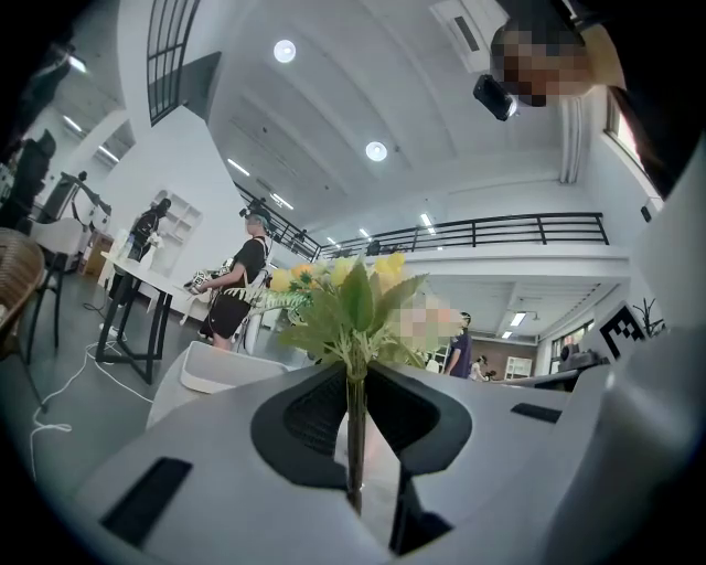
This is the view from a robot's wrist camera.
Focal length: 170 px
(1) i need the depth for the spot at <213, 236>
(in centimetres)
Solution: About 255.9 cm
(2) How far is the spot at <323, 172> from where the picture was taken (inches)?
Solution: About 213.7 in
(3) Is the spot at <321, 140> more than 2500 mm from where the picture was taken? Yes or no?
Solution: Yes
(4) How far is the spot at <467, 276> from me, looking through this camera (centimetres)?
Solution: About 262.9 cm
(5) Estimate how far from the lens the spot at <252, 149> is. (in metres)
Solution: About 4.767 m
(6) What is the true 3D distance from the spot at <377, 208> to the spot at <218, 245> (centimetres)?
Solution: About 533.1 cm
